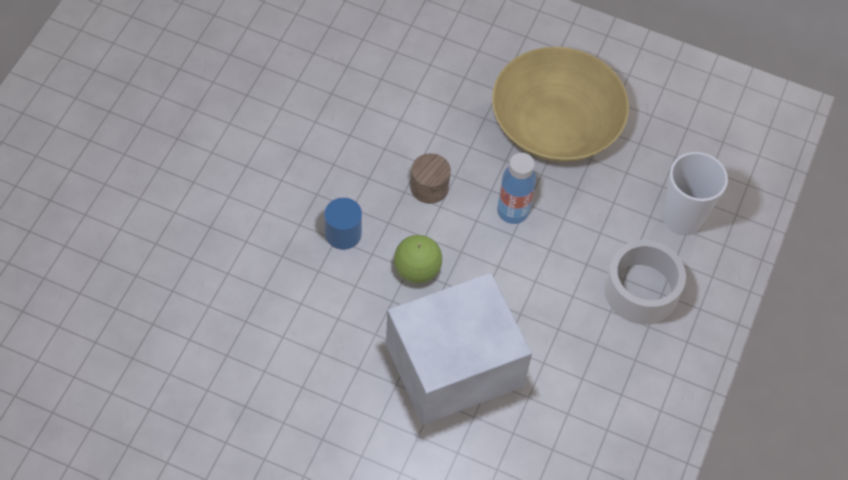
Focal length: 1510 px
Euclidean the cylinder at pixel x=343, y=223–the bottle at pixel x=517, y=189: 0.22 m
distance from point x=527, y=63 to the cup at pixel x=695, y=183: 0.28 m
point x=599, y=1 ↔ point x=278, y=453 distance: 1.81 m
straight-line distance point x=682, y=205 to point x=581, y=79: 0.26 m
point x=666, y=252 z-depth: 1.87 m
